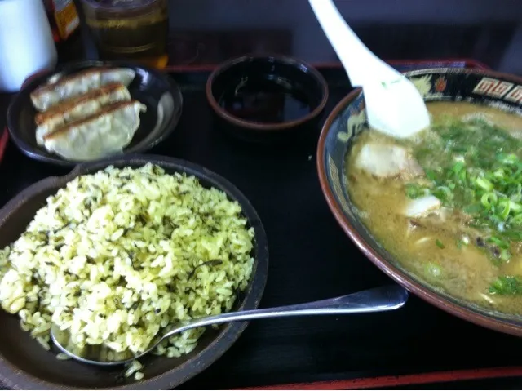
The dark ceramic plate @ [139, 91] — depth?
543mm.

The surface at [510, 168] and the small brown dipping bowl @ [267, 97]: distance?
It comes to 190mm.

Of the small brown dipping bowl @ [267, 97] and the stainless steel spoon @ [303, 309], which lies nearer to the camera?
The stainless steel spoon is the nearer one.

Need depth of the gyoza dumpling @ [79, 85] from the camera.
Its depth is about 526mm.

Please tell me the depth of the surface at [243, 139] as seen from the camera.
Maybe 514mm.

